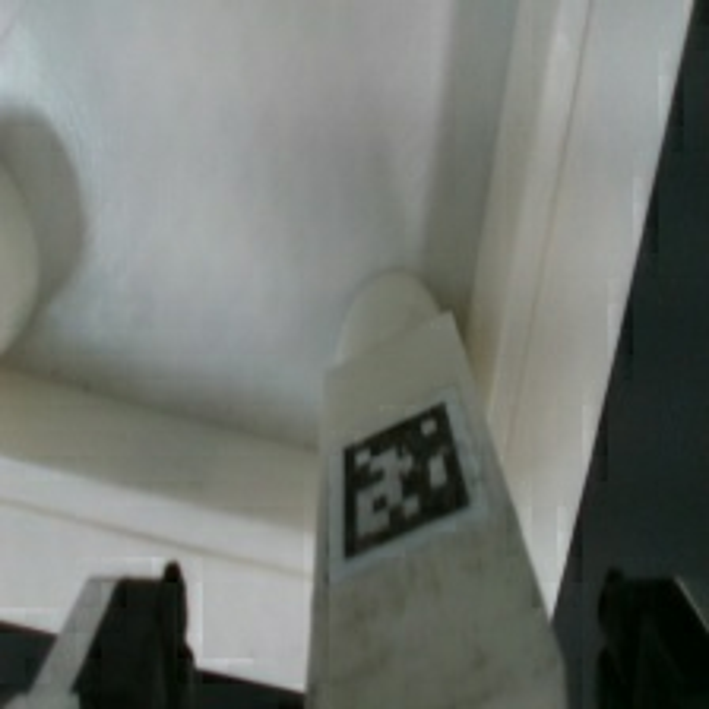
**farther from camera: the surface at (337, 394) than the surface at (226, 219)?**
no

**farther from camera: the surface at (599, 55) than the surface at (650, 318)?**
no

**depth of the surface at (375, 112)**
Somewhere near 13.0 cm.

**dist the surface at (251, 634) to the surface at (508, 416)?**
Approximately 7.3 cm.

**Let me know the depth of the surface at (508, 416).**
The surface at (508, 416) sits about 11.9 cm away.

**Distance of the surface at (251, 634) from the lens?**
It's 13.2 cm away.

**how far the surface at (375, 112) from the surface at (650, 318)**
Around 8.7 cm, point to point.

